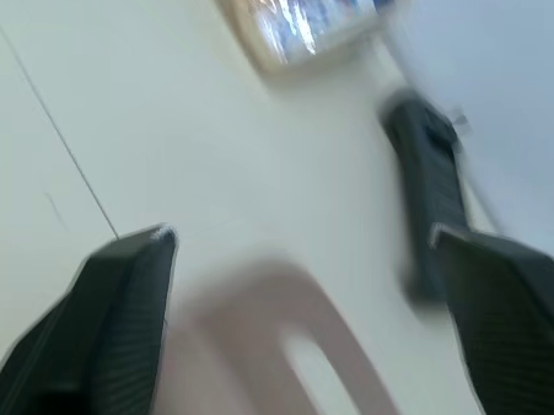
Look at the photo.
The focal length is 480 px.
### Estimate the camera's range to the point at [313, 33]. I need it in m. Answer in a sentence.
From where the picture was taken, the point at [313, 33] is about 0.390 m away.

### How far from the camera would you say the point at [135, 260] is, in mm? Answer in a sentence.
The point at [135, 260] sits 77 mm from the camera.

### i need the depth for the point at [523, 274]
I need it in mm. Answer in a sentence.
Relative to the camera, the point at [523, 274] sits at a depth of 71 mm.

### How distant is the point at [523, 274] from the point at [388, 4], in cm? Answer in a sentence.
The direct distance between the point at [388, 4] and the point at [523, 274] works out to 39.1 cm.

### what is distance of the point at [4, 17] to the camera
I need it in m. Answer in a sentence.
The point at [4, 17] has a depth from the camera of 0.248 m.

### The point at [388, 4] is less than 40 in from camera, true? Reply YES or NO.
YES

